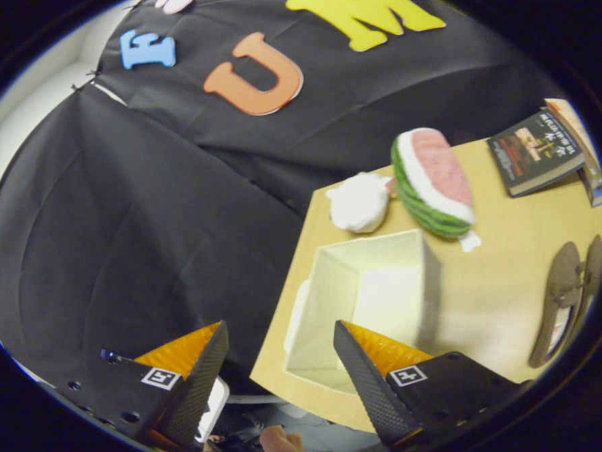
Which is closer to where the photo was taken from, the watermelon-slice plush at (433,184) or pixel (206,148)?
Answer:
watermelon-slice plush at (433,184)
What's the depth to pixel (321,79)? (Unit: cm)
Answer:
50.2
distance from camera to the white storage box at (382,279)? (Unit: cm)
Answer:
42.7
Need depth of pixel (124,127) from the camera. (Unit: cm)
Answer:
59.7
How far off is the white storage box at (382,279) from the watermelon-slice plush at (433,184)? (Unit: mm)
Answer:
241
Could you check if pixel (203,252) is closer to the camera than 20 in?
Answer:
no
